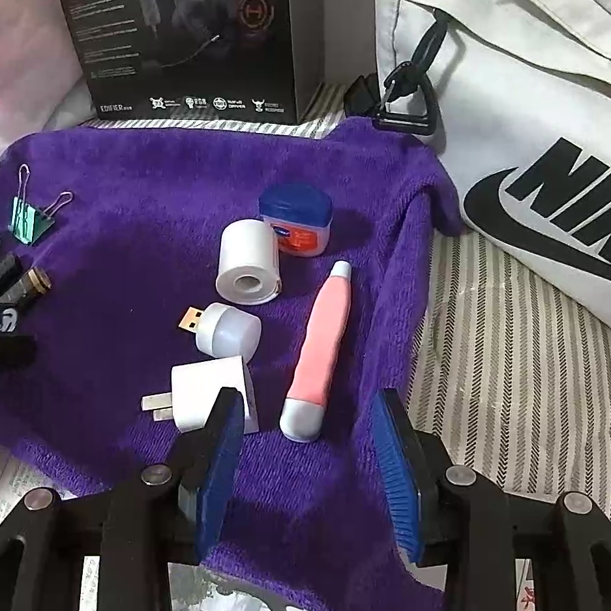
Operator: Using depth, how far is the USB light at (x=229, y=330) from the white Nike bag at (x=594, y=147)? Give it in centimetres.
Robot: 17.1 centimetres
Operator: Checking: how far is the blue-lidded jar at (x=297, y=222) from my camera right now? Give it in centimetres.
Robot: 19.0 centimetres
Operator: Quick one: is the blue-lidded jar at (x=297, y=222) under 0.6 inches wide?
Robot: No
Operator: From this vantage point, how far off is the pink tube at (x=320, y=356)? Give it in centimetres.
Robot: 16.3 centimetres
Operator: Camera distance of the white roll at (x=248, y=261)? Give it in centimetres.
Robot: 17.5 centimetres
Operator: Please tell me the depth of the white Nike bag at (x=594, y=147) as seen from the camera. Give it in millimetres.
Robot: 126 millimetres
